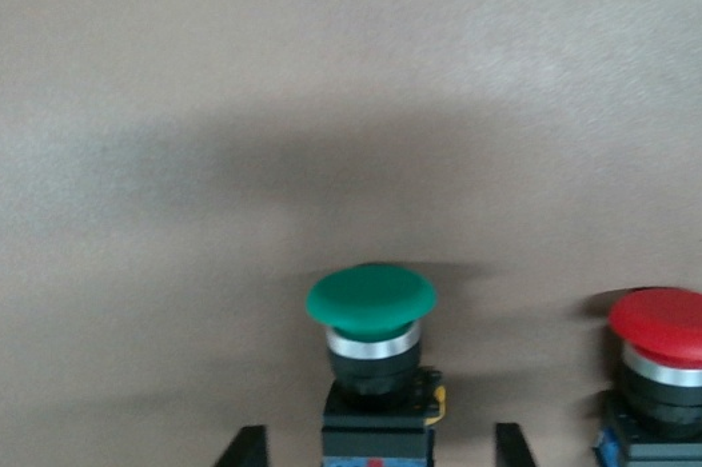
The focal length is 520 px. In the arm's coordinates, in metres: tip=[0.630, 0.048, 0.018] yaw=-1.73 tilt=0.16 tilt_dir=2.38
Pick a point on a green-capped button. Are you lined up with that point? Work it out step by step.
Green-capped button: at (371, 380)
Spot straight below the gripper: (380, 443)
Error right in the image ≈ -0.002 m
Error up in the image ≈ 0.024 m
Image right, in the arm's axes = (cos(yaw), sin(yaw)) = (cos(-1.73), sin(-1.73)) = (-0.159, -0.987)
Image up, in the arm's axes = (-sin(yaw), cos(yaw)) = (0.987, -0.159)
Move = error right * image right + error up * image up = -0.002 * (-0.159, -0.987) + 0.024 * (0.987, -0.159) = (0.024, -0.002) m
Target = tip + move = (0.630, 0.048) + (0.024, -0.002) = (0.654, 0.046) m
Length of the move = sqrt(0.024^2 + (-0.002)^2) = 0.024 m
Lined up (within 0.02 m)? 0.024 >= 0.02, so no
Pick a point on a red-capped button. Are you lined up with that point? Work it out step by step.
Red-capped button: at (678, 374)
Spot straight below the gripper: (380, 443)
Error right in the image ≈ 0.085 m
Error up in the image ≈ 0.030 m
Image right, in the arm's axes = (cos(yaw), sin(yaw)) = (cos(-1.73), sin(-1.73)) = (-0.159, -0.987)
Image up, in the arm's axes = (-sin(yaw), cos(yaw)) = (0.987, -0.159)
Move = error right * image right + error up * image up = 0.085 * (-0.159, -0.987) + 0.030 * (0.987, -0.159) = (0.016, -0.089) m
Target = tip + move = (0.630, 0.048) + (0.016, -0.089) = (0.646, -0.041) m
Length of the move = sqrt(0.016^2 + (-0.089)^2) = 0.090 m
Lined up (within 0.02 m)? 0.090 >= 0.02, so no
